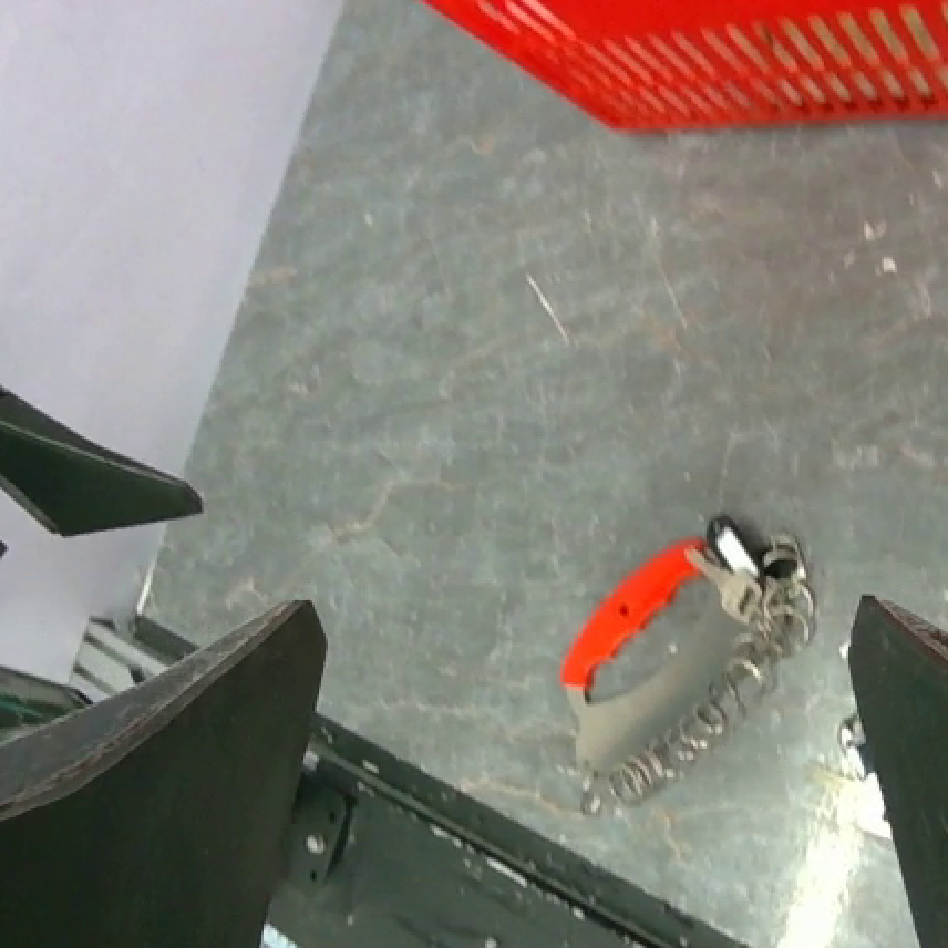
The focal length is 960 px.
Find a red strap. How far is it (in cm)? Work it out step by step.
Location: (643, 594)
Endpoints: (563, 680), (697, 538)
Size in pixels = √((697 - 563)² + (680 - 538)²) = 195 px
Real size ≈ 11.5 cm
Distance = focal length × real size / size in pixels = 960 × 11.5 / 195 = 56.6 cm
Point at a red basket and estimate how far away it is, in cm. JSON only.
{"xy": [667, 49], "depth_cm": 49.6}
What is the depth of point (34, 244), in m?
0.78
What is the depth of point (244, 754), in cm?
11.6
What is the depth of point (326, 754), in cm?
66.2
